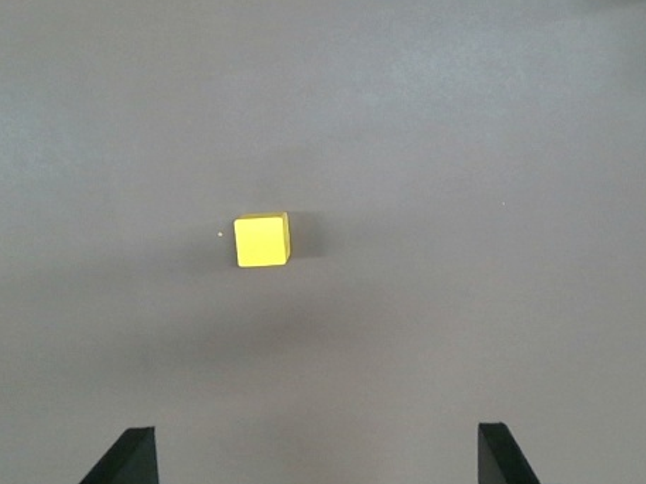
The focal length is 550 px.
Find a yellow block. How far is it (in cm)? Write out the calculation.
Location: (260, 234)
Endpoints: (237, 241), (289, 238)
Apparent size = sqrt((289 - 237)^2 + (241 - 238)^2) = 52 px
Real size: about 5.3 cm
Distance = focal length * real size / apparent size = 550 * 5.3 / 52 = 56.1 cm
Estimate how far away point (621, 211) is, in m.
0.586
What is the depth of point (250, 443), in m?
0.649
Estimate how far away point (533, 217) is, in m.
0.590
